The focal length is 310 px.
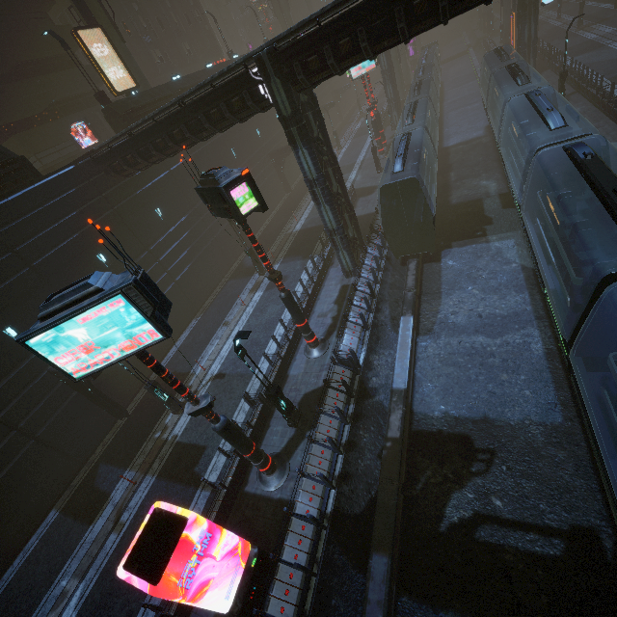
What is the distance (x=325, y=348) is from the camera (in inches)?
627

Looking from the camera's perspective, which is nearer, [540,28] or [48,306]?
[48,306]

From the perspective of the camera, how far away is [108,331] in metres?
6.65

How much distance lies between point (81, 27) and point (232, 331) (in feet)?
72.6

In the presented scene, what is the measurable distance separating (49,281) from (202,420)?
11.0 meters

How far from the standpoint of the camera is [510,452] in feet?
34.4

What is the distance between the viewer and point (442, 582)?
8859 mm

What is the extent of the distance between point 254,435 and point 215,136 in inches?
1047

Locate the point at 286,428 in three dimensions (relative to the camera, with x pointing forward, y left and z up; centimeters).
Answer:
(1341, 94, -522)

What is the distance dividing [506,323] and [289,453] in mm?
11249

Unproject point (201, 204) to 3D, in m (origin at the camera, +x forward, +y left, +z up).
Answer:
(25.81, 8.99, 8.67)

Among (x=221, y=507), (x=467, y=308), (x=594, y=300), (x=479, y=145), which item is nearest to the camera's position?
(x=594, y=300)

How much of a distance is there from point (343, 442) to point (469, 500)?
441cm

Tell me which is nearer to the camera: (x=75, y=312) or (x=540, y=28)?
(x=75, y=312)

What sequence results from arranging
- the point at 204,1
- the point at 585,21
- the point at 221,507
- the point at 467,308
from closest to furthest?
the point at 221,507
the point at 467,308
the point at 585,21
the point at 204,1

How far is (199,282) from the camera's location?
25.2m

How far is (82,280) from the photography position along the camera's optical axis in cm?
679

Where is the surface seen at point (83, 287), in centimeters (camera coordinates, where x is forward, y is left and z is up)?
(639, 466, 43)

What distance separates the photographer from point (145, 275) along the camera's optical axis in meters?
7.17

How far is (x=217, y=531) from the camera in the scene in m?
11.1

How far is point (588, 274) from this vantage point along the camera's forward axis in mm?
8602

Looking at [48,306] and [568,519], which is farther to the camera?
[568,519]

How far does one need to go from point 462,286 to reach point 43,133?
34.3m
